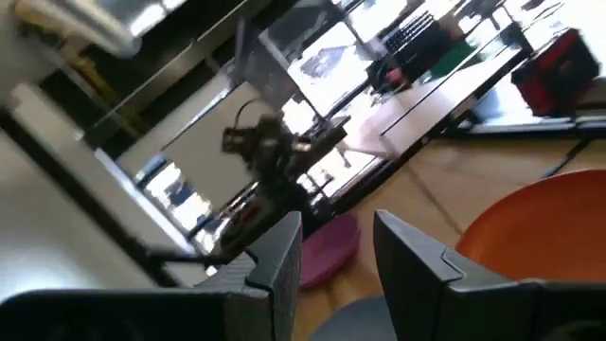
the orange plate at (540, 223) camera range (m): 0.32
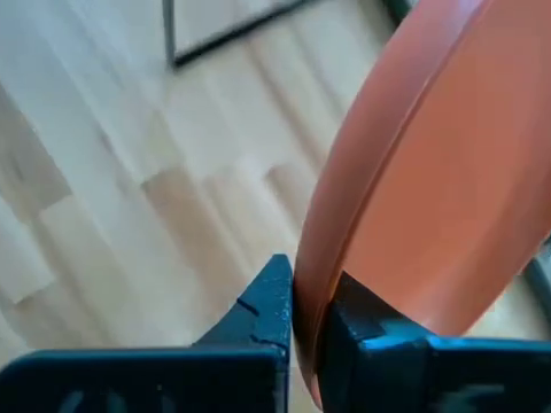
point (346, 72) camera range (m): 0.34
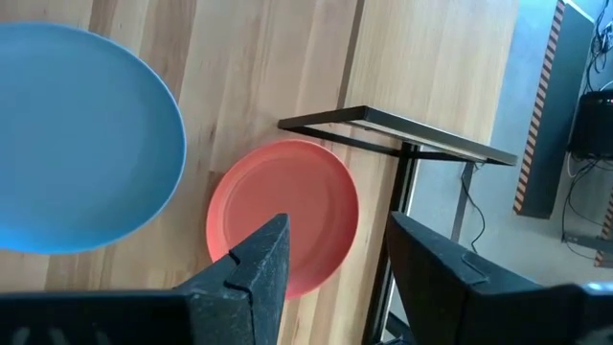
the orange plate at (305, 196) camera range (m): 0.41
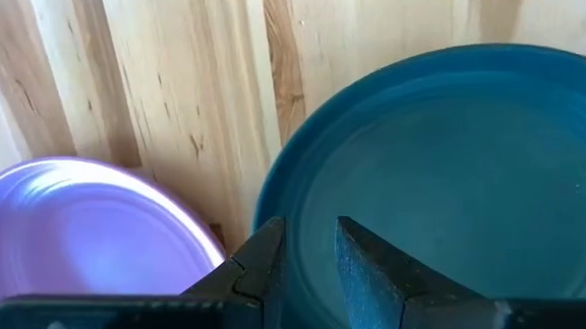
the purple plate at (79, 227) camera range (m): 0.22
